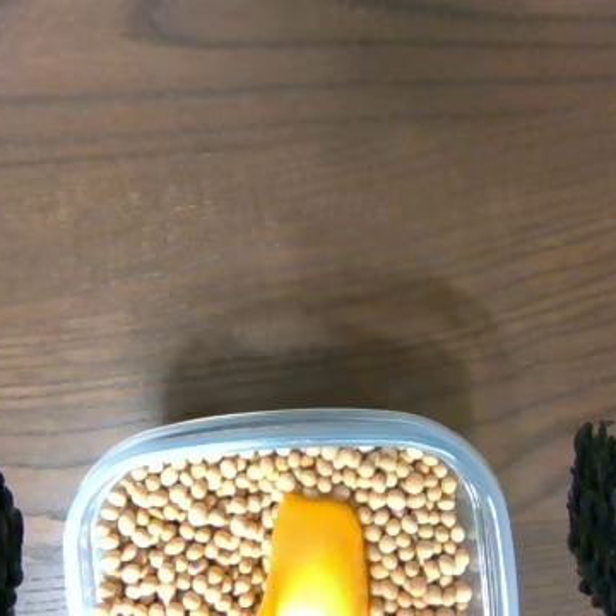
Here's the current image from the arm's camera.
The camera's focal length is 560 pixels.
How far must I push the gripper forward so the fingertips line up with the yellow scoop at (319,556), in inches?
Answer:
I'd say 2.6 in.
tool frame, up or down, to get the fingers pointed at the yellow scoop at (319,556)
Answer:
Move down.
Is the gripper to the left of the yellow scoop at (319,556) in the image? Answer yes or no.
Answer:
yes
